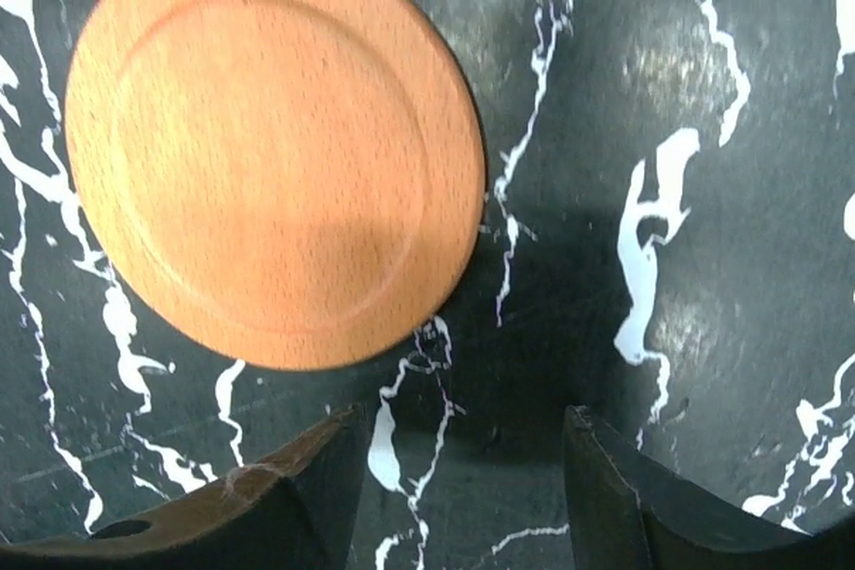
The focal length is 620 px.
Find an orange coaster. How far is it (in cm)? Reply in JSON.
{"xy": [276, 144], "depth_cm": 12.9}
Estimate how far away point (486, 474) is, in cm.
16.2
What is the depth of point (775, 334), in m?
0.139
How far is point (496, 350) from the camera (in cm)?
14.7
